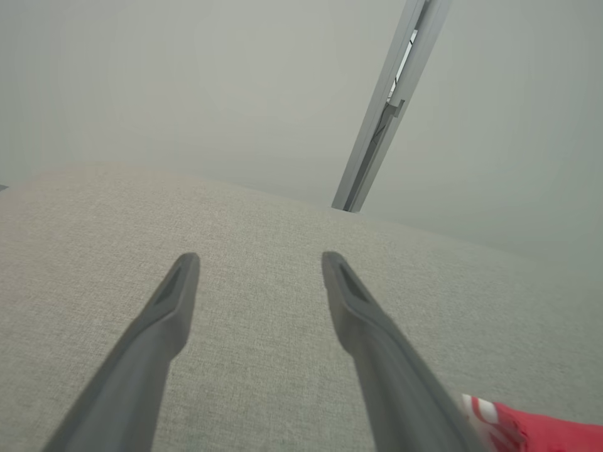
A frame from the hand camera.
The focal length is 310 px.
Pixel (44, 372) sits 145 millimeters from the camera.
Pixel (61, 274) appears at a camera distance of 204 millimeters.
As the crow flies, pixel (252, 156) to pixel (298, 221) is 377 millimeters.
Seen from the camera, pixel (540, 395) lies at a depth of 227 millimeters.
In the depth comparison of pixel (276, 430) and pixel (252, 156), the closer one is pixel (276, 430).
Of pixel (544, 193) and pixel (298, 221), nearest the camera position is pixel (298, 221).
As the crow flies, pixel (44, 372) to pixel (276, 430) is 130 millimeters.
